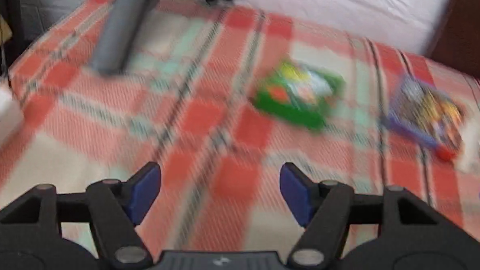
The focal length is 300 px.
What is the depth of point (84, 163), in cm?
21.5
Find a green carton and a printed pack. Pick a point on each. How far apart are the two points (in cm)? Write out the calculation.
Green carton: pixel (297, 96), depth ≈ 23.6 cm
Printed pack: pixel (424, 112), depth ≈ 23.9 cm
Offset in the image plane ≈ 13.4 cm
Depth offset = 23.9 − 23.6 = 0.3 cm
Straight-line distance = √(offset in the image plane² + depth offset²) = √(13.4² + 0.3²) = 13.4 cm
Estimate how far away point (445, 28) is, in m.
0.32
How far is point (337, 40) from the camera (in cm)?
35.5
